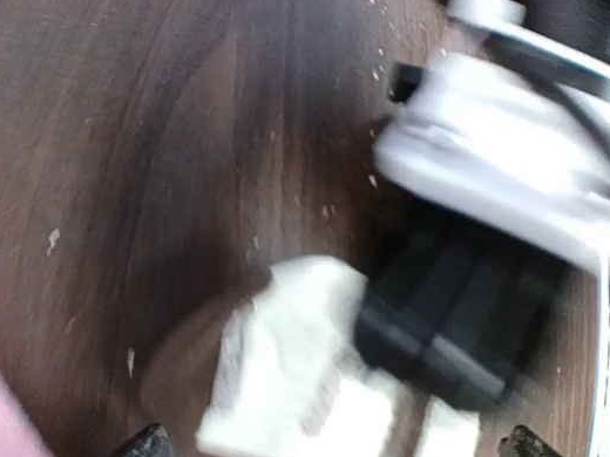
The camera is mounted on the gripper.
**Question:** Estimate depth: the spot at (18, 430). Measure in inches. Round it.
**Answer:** 4 inches

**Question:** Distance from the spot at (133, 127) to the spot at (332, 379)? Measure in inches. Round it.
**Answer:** 5 inches

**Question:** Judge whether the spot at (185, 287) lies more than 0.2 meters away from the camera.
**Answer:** no

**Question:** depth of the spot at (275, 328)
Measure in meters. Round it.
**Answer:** 0.13 meters

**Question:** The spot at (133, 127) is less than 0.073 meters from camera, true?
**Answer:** no

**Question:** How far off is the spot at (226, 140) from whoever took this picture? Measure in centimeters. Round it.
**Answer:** 14 centimeters

